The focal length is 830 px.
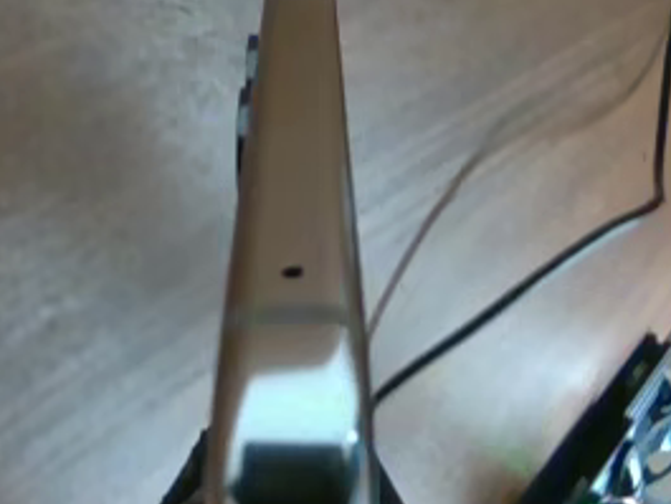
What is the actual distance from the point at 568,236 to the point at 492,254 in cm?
8.9

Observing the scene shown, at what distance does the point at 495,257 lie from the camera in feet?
1.12

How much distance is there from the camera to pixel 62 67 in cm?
14.0

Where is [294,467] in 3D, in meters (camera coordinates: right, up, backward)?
(-0.003, -0.018, -0.069)

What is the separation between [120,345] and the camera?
0.18 metres

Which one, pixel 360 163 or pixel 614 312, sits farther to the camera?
pixel 614 312

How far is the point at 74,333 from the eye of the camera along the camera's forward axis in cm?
16.9

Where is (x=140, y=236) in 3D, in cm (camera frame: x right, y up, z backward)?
(-4.1, 0.3, -17.2)

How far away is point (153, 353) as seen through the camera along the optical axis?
0.19 meters

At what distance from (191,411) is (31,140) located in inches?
3.75

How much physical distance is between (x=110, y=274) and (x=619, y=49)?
27.8cm

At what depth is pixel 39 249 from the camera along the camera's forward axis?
0.15 metres

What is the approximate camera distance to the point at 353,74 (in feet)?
0.69

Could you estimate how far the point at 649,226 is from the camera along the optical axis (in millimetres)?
543

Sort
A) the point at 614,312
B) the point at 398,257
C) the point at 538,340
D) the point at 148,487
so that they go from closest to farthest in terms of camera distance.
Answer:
the point at 148,487, the point at 398,257, the point at 538,340, the point at 614,312

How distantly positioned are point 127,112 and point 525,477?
0.44m

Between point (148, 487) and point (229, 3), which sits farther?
point (148, 487)

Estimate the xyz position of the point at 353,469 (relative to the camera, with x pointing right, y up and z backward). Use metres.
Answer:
(0.001, -0.018, -0.071)

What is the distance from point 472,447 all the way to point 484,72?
213 mm

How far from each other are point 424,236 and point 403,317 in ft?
0.10

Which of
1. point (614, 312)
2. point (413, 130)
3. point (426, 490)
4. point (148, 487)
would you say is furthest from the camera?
point (614, 312)

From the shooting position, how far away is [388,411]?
31.6 cm
